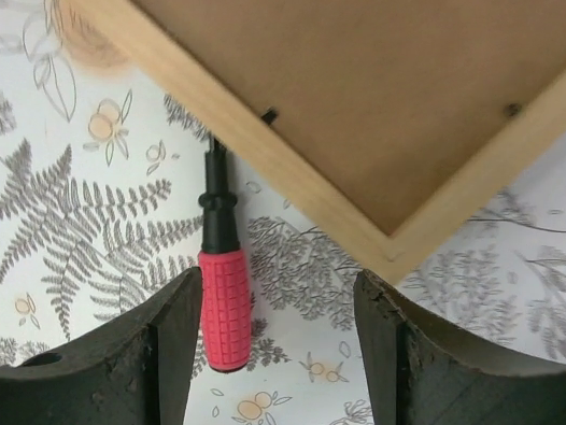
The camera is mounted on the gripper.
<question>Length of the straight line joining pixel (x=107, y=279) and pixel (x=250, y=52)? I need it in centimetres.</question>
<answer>12.2 cm.</answer>
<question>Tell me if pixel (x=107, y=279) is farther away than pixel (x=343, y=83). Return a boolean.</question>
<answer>True</answer>
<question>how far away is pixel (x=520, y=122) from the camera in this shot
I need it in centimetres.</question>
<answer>16.0 cm.</answer>
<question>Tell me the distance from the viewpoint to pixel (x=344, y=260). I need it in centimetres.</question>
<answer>19.1 cm.</answer>
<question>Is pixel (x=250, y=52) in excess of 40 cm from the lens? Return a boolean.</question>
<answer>False</answer>
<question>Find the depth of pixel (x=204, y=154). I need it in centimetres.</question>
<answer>17.7 cm.</answer>
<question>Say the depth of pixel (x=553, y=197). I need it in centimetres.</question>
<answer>17.9 cm.</answer>
